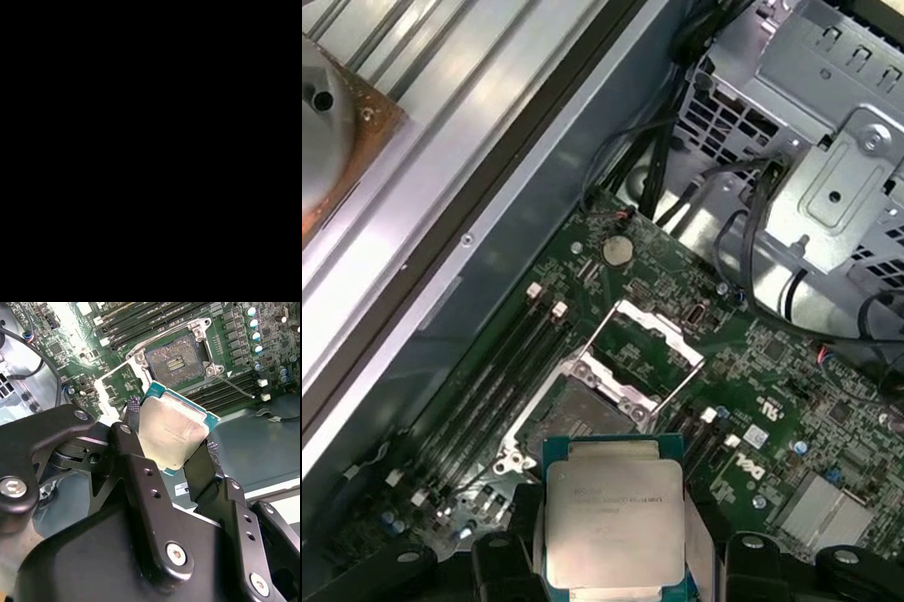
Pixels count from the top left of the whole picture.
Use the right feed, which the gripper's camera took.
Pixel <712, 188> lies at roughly 0.36 m from the camera.
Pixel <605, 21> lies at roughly 0.19 m from the camera.
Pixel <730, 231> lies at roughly 0.35 m from the camera.
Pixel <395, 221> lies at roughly 0.36 m from the camera.
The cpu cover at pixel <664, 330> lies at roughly 0.33 m from the camera.
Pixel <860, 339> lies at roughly 0.32 m from the camera.
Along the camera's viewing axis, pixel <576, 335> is 0.33 m out.
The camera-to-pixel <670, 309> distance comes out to 0.33 m.
